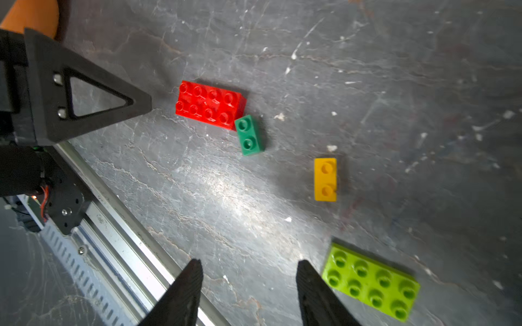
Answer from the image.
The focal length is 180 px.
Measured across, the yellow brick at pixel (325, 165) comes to 1.6 centimetres.
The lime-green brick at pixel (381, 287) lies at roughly 13.9 centimetres from the camera.
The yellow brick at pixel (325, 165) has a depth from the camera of 14.1 centimetres.
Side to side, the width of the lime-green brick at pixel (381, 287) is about 3.3 centimetres.
